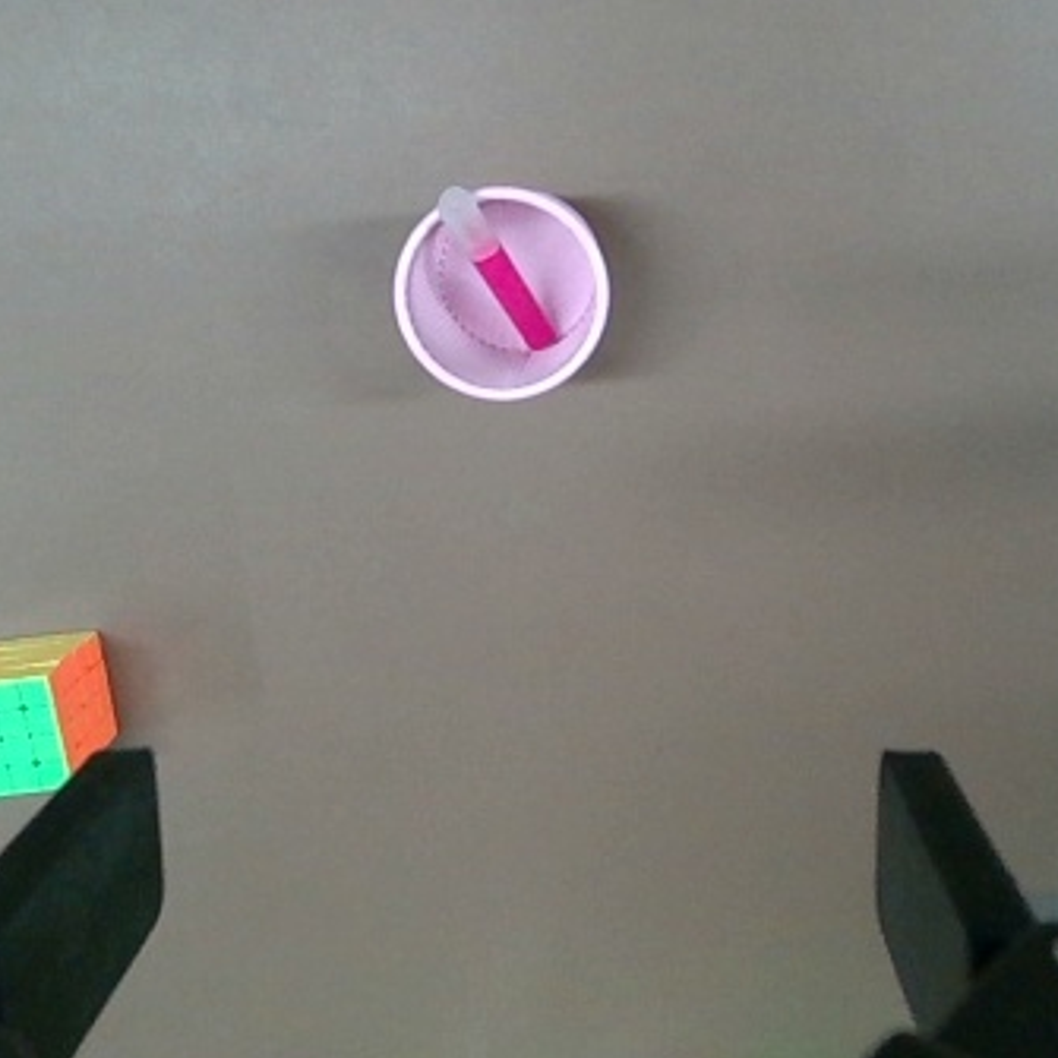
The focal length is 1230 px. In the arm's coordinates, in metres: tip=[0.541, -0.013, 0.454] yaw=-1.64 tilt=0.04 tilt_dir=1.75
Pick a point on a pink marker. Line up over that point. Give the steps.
Pink marker: at (465, 222)
Spot straight below the gripper: (609, 399)
Gap right in the picture: about -0.055 m
Gap up in the picture: about 0.087 m
Picture right, in the arm's axes = (cos(yaw), sin(yaw)) = (cos(-1.64), sin(-1.64)) = (-0.069, -0.998)
Picture up, in the arm's axes = (-sin(yaw), cos(yaw)) = (0.998, -0.069)
Move = gap right * picture right + gap up * picture up = -0.055 * (-0.069, -0.998) + 0.087 * (0.998, -0.069) = (0.091, 0.049) m
New position = tip + move = (0.541, -0.013) + (0.091, 0.049) = (0.632, 0.036) m
Distance to move = sqrt(0.091^2 + 0.049^2) = 0.103 m
Lined up to begin with (within 0.02 m)? 0.103 >= 0.02, so no
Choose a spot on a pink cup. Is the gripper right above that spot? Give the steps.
Pink cup: at (456, 326)
Spot straight below the gripper: (609, 399)
Gap right in the picture: about -0.074 m
Gap up in the picture: about 0.039 m
Picture right, in the arm's axes = (cos(yaw), sin(yaw)) = (cos(-1.64), sin(-1.64)) = (-0.069, -0.998)
Picture up, in the arm's axes = (-sin(yaw), cos(yaw)) = (0.998, -0.069)
Move = gap right * picture right + gap up * picture up = -0.074 * (-0.069, -0.998) + 0.039 * (0.998, -0.069) = (0.044, 0.071) m
New position = tip + move = (0.541, -0.013) + (0.044, 0.071) = (0.585, 0.058) m
Distance to move = sqrt(0.044^2 + 0.071^2) = 0.084 m
Lined up (within 0.02 m)? 0.084 >= 0.02, so no
